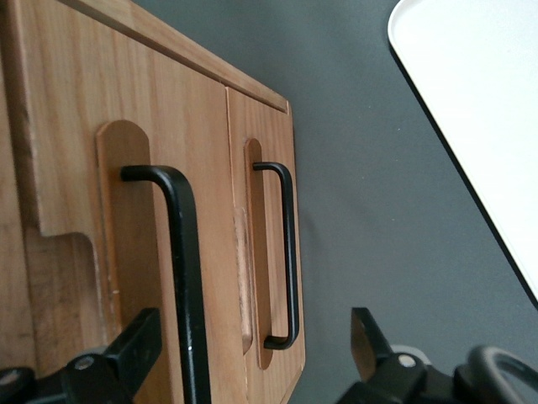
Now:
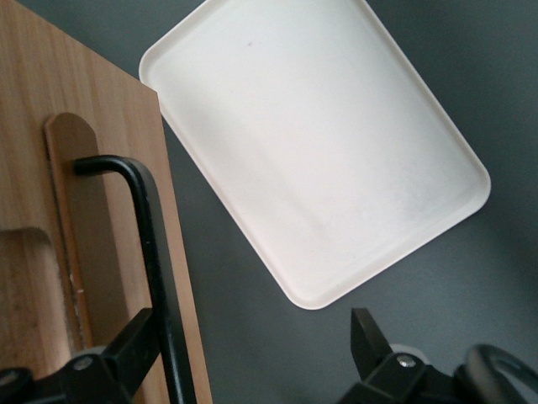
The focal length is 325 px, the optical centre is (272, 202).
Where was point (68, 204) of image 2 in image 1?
moved
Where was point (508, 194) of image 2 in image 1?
out of view
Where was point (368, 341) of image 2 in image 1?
on the gripper
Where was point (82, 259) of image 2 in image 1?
moved
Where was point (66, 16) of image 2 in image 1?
out of view
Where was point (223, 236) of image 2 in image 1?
[458, 228]
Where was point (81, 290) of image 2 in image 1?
moved
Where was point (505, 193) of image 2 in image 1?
out of view
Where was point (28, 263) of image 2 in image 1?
moved
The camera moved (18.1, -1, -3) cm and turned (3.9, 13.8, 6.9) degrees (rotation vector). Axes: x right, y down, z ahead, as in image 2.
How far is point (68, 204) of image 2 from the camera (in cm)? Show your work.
Same point in image 1: it moved, so can't triangulate
Estimated depth ~ 14.7 cm
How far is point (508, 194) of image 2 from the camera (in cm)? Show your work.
Same point in image 1: out of view, so can't triangulate
Estimated depth ~ 36.6 cm
